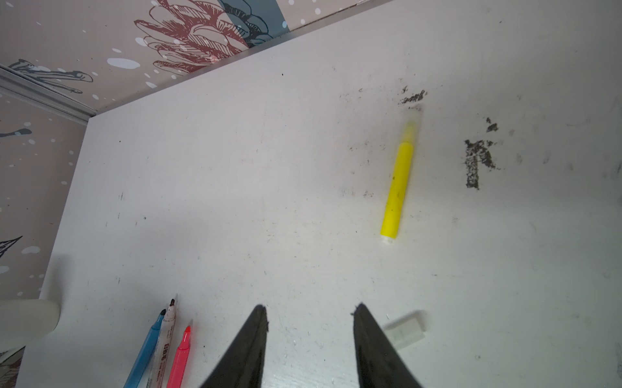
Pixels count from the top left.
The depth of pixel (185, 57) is four hundred forty-three millimetres.
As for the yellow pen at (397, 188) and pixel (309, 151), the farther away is pixel (309, 151).
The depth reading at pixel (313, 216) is two hundred sixty-four millimetres.
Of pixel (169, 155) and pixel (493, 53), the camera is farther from pixel (169, 155).
